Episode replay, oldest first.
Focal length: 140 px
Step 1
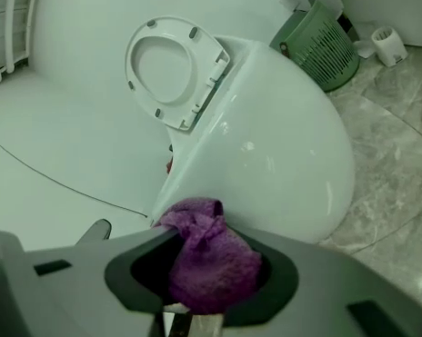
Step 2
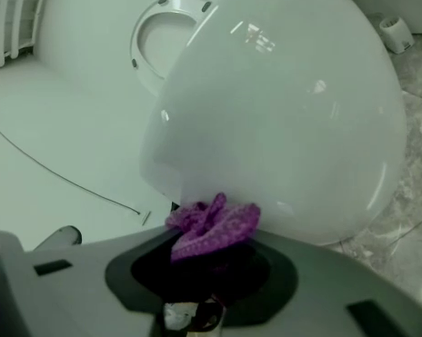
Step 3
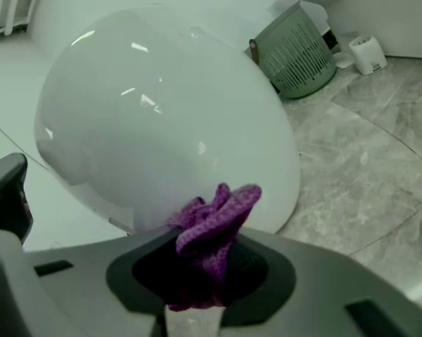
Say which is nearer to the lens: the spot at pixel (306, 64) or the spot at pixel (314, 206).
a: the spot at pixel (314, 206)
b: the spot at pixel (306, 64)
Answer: a
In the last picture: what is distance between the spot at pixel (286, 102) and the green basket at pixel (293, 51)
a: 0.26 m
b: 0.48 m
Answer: a
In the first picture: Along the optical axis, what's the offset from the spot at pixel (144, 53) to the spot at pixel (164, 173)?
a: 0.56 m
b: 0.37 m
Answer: a
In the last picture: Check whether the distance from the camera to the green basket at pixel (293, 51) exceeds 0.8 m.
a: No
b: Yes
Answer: a
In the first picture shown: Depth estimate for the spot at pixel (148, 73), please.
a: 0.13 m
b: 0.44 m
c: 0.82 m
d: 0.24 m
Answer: b
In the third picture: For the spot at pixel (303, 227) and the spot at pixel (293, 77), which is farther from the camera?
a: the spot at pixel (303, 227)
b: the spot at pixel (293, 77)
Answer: b
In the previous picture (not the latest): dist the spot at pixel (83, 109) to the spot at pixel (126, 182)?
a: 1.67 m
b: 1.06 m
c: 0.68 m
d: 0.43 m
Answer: c
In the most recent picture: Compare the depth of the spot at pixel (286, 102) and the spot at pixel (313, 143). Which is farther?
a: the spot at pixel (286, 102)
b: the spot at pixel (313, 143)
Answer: a
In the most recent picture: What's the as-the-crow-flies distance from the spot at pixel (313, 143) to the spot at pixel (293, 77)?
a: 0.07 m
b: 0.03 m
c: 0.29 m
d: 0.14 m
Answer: c
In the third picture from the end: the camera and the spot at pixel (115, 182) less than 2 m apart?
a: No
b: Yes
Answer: b
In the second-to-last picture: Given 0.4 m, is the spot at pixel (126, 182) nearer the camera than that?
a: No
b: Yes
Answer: a
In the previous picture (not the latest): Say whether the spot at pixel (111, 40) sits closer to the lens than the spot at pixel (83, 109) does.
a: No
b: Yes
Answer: b
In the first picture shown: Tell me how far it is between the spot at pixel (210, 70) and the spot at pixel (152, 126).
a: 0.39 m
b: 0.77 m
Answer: b
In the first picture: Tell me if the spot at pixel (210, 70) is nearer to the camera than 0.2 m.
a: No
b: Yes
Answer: a
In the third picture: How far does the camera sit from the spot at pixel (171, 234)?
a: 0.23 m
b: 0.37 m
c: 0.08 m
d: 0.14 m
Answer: c
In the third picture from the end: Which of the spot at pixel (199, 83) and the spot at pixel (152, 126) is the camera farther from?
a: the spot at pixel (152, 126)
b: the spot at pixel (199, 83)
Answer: a
